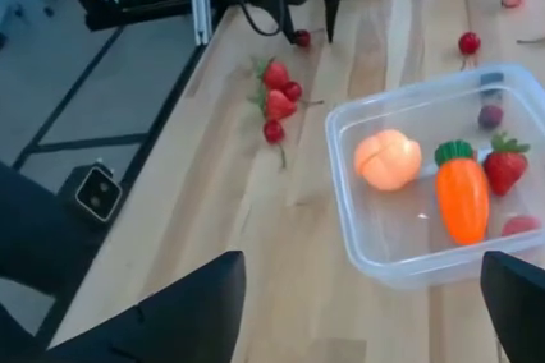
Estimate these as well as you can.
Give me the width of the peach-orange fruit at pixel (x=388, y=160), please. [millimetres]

Best guess: 54 millimetres.

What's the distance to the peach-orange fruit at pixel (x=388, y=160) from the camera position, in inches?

Roughly 13.3 inches.

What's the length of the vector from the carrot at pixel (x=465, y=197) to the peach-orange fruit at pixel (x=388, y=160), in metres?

It comes to 0.068 metres.

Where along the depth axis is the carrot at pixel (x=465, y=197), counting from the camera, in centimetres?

It's roughly 30.8 centimetres from the lens.

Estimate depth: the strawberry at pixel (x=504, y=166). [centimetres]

I'd estimate 32.4 centimetres.

